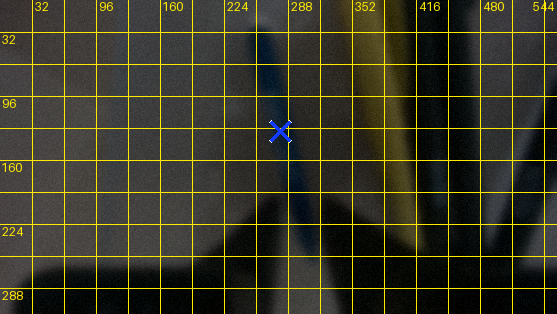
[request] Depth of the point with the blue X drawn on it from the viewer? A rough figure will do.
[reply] approx. 0.09 meters
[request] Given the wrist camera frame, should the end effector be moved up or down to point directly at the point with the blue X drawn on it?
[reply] up
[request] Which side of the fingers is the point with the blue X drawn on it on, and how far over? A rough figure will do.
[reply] left: 0.01 meters
